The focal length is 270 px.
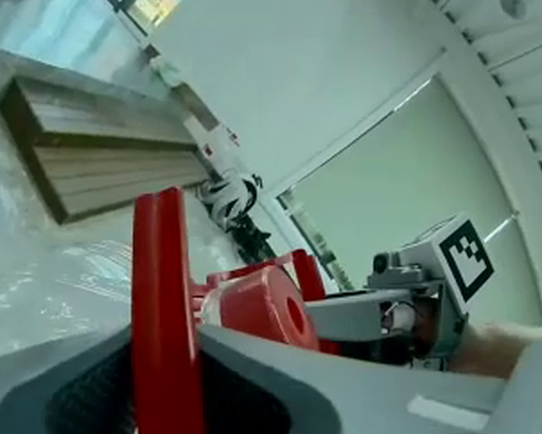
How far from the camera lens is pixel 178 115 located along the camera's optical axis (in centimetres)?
240.2

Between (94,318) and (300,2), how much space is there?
10.262 ft

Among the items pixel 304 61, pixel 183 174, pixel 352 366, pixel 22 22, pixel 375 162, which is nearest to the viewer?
pixel 352 366

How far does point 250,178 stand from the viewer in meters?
2.451

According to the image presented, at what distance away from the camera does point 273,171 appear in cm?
280.2

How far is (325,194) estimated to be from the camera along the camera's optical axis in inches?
117.17

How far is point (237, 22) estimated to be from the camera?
2483mm

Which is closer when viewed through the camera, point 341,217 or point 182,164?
point 182,164

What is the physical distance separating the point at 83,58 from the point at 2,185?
3.278ft

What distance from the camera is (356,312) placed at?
8.56 inches

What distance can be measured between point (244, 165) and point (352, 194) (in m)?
1.145

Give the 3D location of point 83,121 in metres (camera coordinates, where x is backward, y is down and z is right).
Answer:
(-1.005, -0.459, -0.847)

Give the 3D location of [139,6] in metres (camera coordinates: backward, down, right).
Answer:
(-2.761, -2.915, -1.546)

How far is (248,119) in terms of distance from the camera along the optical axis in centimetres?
270.4

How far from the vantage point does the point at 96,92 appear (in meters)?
1.230

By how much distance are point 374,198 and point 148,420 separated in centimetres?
308.8

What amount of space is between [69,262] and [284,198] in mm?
2422

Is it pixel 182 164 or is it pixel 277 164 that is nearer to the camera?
pixel 182 164

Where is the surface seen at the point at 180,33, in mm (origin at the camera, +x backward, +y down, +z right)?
(-2544, -2078, -865)

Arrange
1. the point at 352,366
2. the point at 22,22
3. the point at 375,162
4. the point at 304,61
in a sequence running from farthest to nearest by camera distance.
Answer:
the point at 375,162 → the point at 304,61 → the point at 22,22 → the point at 352,366

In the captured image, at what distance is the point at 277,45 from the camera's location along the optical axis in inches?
98.96

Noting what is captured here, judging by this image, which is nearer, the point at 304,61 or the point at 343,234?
the point at 304,61

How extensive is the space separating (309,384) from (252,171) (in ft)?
9.170
